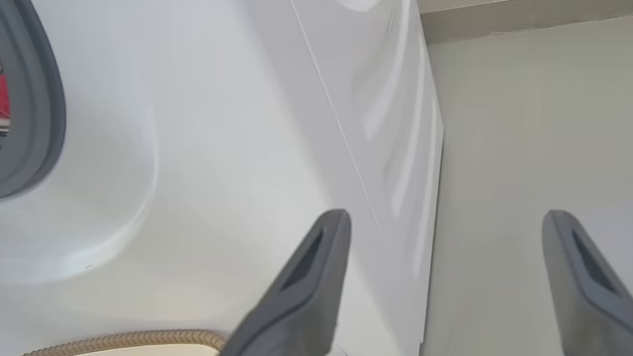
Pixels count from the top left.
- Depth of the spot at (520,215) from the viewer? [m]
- 0.558 meters
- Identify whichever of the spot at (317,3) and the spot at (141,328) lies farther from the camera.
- the spot at (141,328)
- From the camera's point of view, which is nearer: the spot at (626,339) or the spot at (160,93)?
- the spot at (626,339)
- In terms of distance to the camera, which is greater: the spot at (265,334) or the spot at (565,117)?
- the spot at (565,117)
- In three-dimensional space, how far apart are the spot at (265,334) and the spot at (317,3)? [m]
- 0.257 meters
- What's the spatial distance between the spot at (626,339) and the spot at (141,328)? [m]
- 0.462 meters
